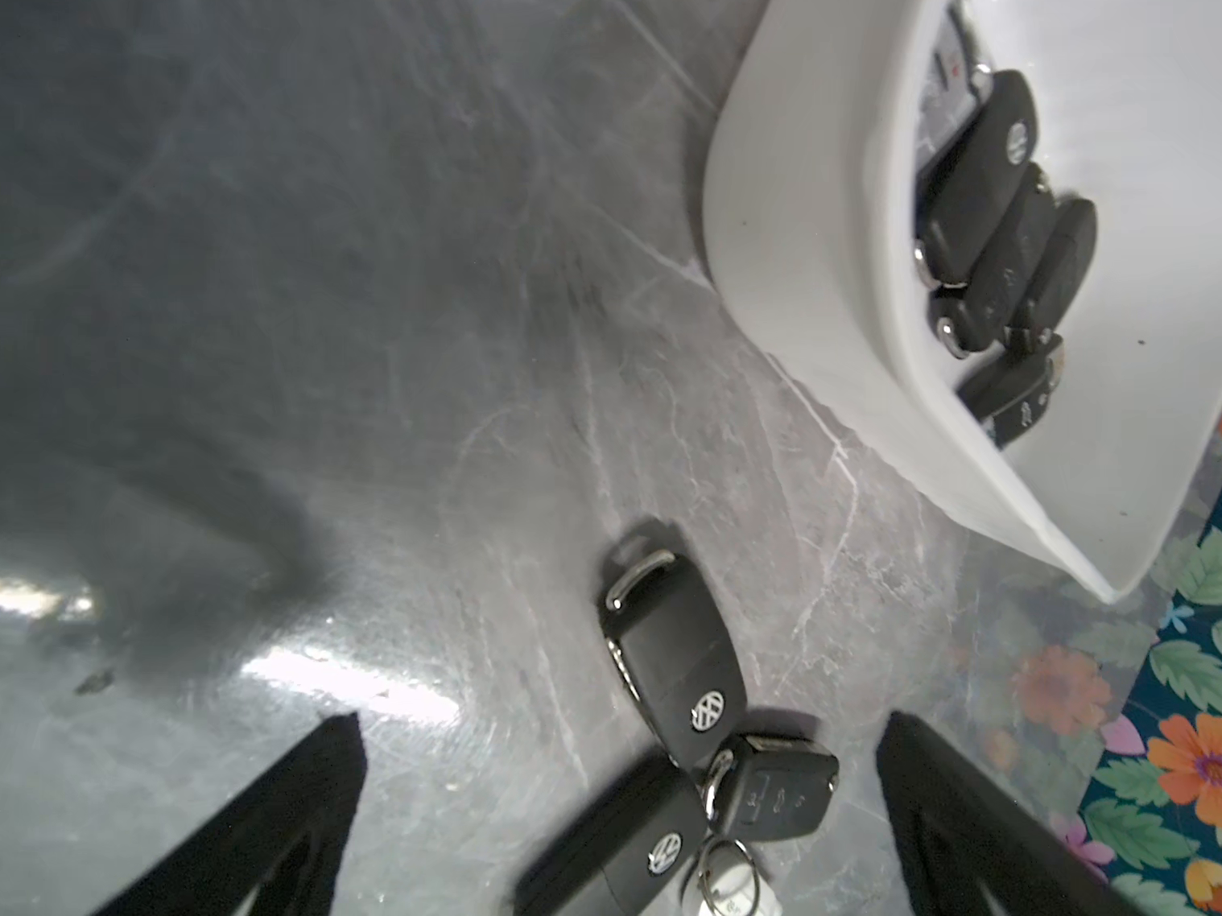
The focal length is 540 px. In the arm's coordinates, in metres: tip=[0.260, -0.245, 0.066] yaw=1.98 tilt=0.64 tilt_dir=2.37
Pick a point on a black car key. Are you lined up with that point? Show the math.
Black car key: pixel (666, 632)
Where the gripper would land if it went straight down: (513, 601)
Error right in the image ≈ 0.037 m
Error up in the image ≈ -0.014 m
Image right, in the arm's axes = (cos(yaw), sin(yaw)) = (cos(1.98), sin(1.98)) = (-0.398, 0.917)
Image up, in the arm's axes = (-sin(yaw), cos(yaw)) = (-0.917, -0.398)
Move = error right * image right + error up * image up = 0.037 * (-0.398, 0.917) + (-0.014) * (-0.917, -0.398) = (-0.002, 0.040) m
Target = tip + move = (0.260, -0.245) + (-0.002, 0.040) = (0.258, -0.205) m
Length of the move = sqrt((-0.002)^2 + 0.040^2) = 0.040 m
Lined up (within 0.02 m)? 0.040 >= 0.02, so no
